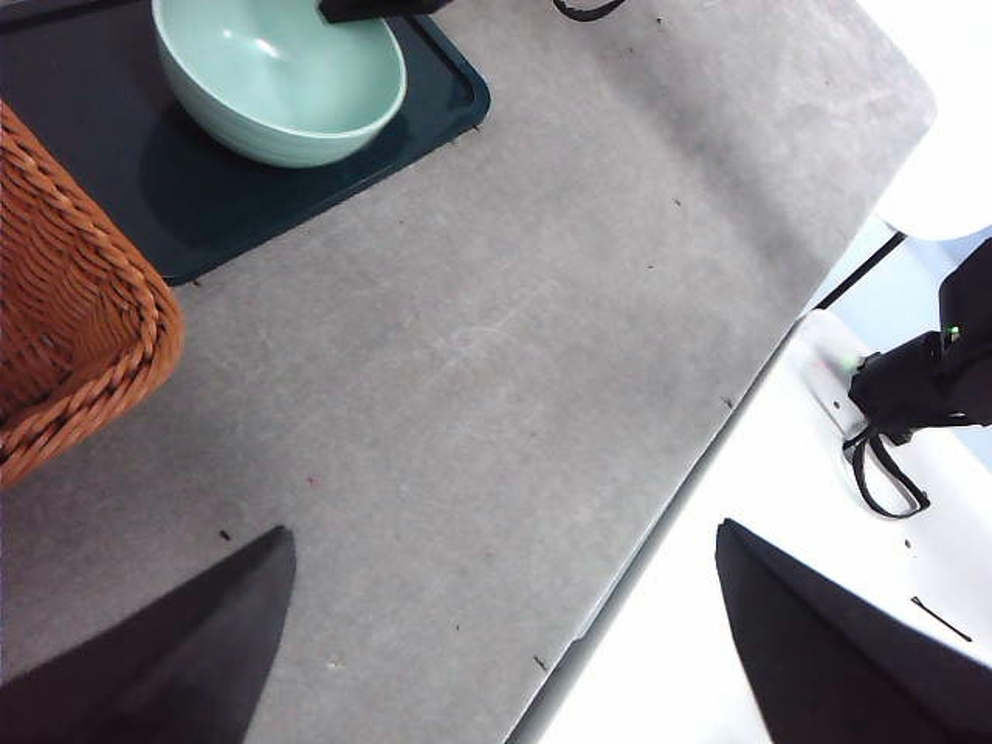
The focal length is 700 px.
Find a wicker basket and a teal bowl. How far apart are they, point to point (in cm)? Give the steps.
Wicker basket: at (90, 321), depth ~ 27.8 cm
Teal bowl: at (295, 89), depth ~ 41.1 cm
Gap in the image plane ~ 15.0 cm
Depth gap = 41.1 - 27.8 = 13.3 cm
Total distance = sqrt(gap in the image plane**2 + depth gap**2) = sqrt(15.0**2 + 13.3**2) = 20.0 cm
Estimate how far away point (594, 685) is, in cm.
35.0
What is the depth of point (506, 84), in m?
0.501
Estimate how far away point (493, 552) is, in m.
0.355
